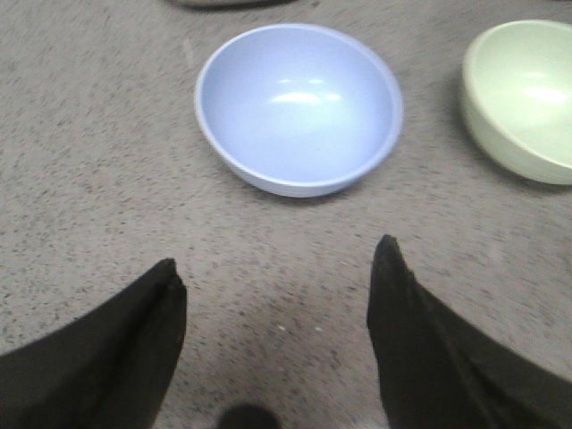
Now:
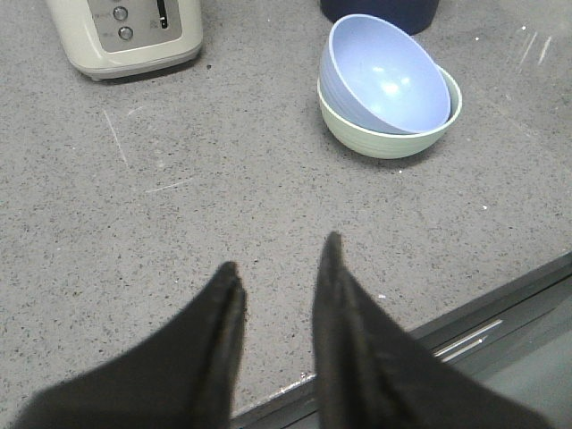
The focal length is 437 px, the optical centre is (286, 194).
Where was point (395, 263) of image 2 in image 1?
[527, 324]
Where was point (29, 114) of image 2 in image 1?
[100, 37]
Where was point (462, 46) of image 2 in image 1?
out of view
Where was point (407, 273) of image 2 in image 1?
[540, 342]
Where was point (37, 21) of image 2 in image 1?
out of view
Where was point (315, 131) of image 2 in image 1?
[443, 119]
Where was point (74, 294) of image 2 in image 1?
hidden
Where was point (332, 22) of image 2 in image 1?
out of view
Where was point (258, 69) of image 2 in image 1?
[379, 16]
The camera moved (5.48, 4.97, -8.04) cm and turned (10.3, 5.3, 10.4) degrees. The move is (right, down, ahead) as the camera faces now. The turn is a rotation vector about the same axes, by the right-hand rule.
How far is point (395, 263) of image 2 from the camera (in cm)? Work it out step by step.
Match in image 1: (527, 324)
Lens distortion: small
Corrected for the turn = (527, 324) rotated by (-10.3, -5.3, -10.4) degrees = (516, 362)
Disparity in x = 516 − 395 = 121 px
Pixels from centre = 516 − 286 = 230 px
Depth = (focal length × move right − pixels from centre × move ahead) / disparity = (437 × 5.48 − 230 × (-8.04)) / 121 = (2394.76 − (-1849.2)) / 121 = 4243.96 / 121 = 35.1 cm
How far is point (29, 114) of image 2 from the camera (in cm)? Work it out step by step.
Match in image 1: (100, 37)
Lens distortion: small
Corrected for the turn = (100, 37) rotated by (-10.3, -5.3, -10.4) degrees = (40, 155)
Disparity in y = 155 − 114 = 41 px
Pixels from centre = 155 − 194 = -39 px
Depth = (focal length × move down − pixels from centre × move ahead) / disparity = (437 × 4.97 − (-39) × (-8.04)) / 41 = (2171.89 − 313.56) / 41 = 1858.33 / 41 = 45.3 cm
